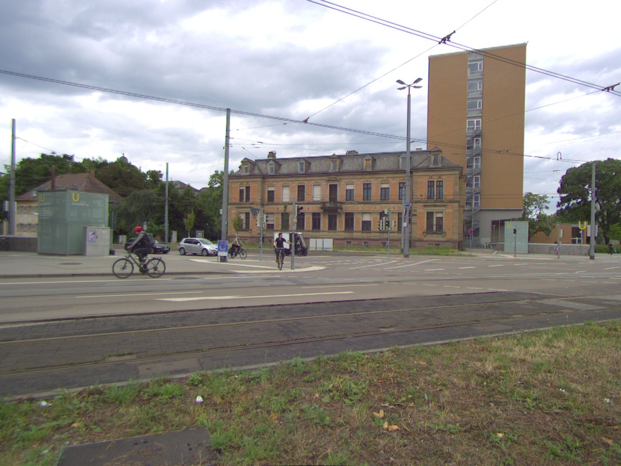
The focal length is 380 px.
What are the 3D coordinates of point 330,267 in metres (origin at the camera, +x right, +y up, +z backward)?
(0.99, -1.65, -18.85)

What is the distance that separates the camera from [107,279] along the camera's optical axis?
12.5m

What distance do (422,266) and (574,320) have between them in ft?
45.7

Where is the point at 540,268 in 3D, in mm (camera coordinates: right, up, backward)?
(12145, -1797, -20041)

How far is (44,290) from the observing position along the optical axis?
985 cm

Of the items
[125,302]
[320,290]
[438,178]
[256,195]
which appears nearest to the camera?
[125,302]

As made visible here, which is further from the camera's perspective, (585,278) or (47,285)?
(585,278)

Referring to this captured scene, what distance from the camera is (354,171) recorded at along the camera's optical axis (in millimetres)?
56511

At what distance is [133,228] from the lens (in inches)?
2475

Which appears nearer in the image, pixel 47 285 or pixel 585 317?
pixel 585 317

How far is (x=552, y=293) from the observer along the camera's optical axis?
10644 mm

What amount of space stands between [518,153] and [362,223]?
35.7 metres

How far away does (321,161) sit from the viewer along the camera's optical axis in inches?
2371

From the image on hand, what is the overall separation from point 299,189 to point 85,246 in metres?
37.9

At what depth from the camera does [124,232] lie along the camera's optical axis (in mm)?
63512

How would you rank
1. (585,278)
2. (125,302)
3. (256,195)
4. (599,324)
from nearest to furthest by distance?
(599,324) < (125,302) < (585,278) < (256,195)

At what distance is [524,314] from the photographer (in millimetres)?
7531

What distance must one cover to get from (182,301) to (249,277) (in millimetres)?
5316

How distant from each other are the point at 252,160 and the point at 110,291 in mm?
55822

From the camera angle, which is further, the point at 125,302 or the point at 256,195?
the point at 256,195

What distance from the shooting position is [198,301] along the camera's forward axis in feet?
27.6

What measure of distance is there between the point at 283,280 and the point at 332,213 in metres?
46.0

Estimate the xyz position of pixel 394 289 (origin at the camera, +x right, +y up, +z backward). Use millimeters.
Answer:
(2400, -1537, -10830)
